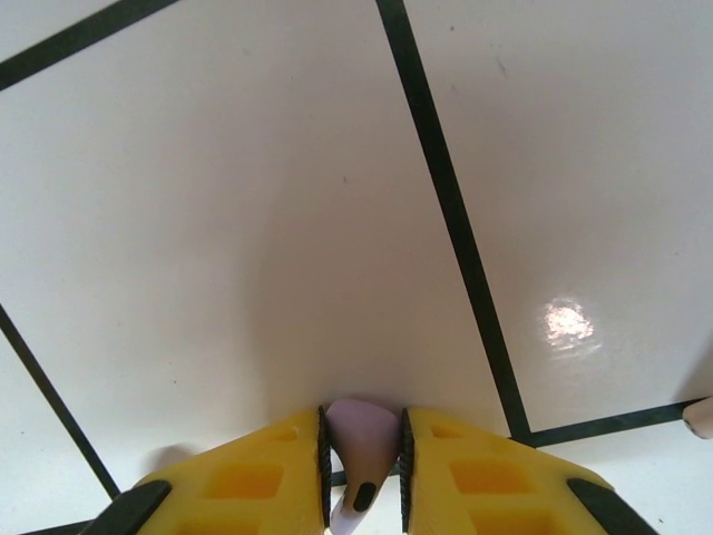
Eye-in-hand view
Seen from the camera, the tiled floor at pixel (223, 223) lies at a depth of 83 millimetres.
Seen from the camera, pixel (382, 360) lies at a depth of 88 millimetres.
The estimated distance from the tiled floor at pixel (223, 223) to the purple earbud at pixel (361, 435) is 50 millimetres.
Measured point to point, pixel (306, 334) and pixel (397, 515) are 50 millimetres apart.
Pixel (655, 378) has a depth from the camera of 82 millimetres.
